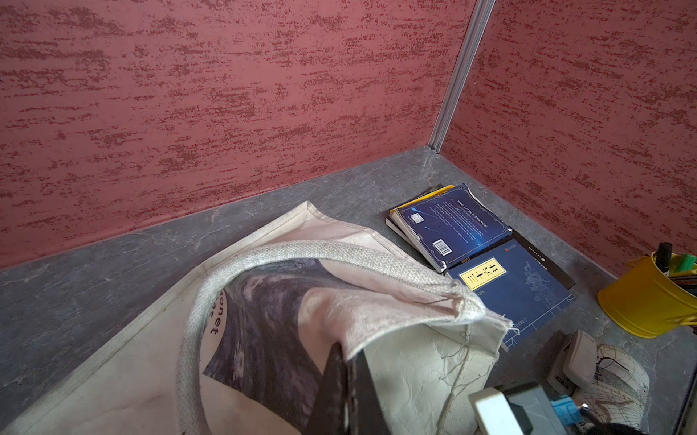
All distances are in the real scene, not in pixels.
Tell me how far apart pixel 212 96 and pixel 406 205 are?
419mm

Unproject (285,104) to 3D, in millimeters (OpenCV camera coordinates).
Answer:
(-127, -219, 516)

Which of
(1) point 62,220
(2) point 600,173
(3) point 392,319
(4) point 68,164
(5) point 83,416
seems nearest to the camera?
(3) point 392,319

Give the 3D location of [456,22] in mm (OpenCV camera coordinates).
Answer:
(289, -473, 638)

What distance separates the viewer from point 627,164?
1.695 feet

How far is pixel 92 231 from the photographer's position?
18.37 inches

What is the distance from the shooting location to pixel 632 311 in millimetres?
430

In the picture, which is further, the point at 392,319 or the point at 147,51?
the point at 147,51

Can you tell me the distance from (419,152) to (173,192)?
0.69 metres

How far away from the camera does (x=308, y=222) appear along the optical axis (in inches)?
21.00

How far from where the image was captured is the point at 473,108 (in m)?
0.76

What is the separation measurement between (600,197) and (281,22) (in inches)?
30.27

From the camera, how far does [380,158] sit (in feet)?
2.49

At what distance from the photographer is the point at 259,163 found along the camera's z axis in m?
0.56

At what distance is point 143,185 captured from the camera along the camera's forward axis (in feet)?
1.52

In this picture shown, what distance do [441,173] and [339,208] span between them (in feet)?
1.17

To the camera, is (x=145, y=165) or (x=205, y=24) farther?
(x=145, y=165)

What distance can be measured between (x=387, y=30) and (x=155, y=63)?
1.472 ft

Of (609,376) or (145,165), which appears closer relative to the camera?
(609,376)

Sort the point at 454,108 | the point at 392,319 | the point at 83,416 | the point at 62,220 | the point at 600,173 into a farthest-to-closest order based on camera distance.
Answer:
the point at 454,108 > the point at 600,173 > the point at 62,220 > the point at 83,416 > the point at 392,319

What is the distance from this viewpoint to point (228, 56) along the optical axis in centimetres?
41.2

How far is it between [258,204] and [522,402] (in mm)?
535

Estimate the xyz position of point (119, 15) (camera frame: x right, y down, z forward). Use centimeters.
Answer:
(-29.9, -24.8, 32.3)
